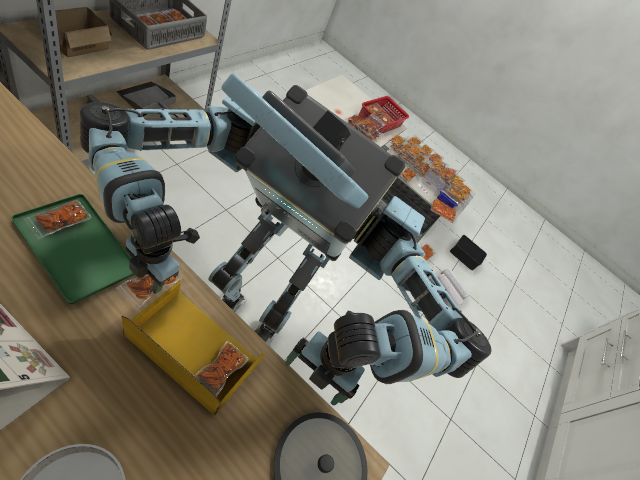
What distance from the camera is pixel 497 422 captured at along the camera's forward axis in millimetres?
2125

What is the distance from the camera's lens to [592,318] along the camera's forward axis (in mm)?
2915

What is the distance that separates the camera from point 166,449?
841mm

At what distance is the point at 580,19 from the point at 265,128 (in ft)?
9.65

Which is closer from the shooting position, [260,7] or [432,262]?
[432,262]

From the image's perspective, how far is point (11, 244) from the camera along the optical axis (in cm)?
96.1

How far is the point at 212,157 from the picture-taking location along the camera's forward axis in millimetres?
2459

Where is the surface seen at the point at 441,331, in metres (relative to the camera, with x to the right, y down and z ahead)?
(0.239, 0.180, 0.803)

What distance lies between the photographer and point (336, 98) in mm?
2753

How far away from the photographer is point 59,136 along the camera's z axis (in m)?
1.81

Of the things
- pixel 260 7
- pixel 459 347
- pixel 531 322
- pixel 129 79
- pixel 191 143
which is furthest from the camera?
pixel 260 7

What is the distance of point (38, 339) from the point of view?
34.23 inches

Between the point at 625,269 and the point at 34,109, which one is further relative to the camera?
the point at 625,269

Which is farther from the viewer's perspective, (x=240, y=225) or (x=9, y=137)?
(x=240, y=225)

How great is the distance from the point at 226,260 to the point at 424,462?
4.383 ft

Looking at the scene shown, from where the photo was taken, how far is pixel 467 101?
3350mm

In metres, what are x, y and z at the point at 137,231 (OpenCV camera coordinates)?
(-0.332, -0.015, 0.743)

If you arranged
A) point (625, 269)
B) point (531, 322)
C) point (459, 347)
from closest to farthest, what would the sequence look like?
point (459, 347)
point (531, 322)
point (625, 269)

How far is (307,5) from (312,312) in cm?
255.4

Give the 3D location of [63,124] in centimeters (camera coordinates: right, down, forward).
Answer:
(-110.3, -49.7, 175.7)

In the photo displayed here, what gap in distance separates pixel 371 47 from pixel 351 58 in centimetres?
22.7

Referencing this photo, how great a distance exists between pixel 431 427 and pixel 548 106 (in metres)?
2.46

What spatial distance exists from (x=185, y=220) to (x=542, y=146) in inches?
107.57
